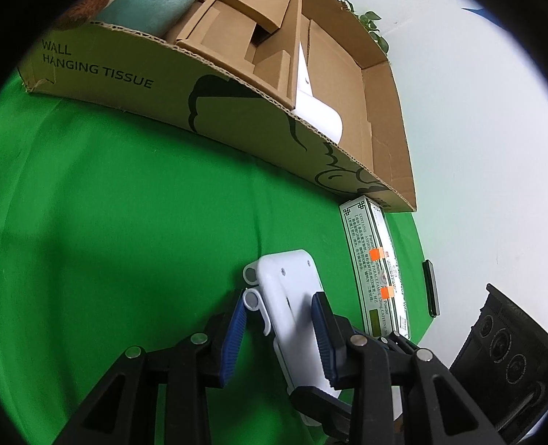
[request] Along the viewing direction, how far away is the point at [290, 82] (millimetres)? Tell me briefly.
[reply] The point at [290, 82] is at a depth of 122 millimetres.
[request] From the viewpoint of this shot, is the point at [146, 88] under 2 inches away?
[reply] no
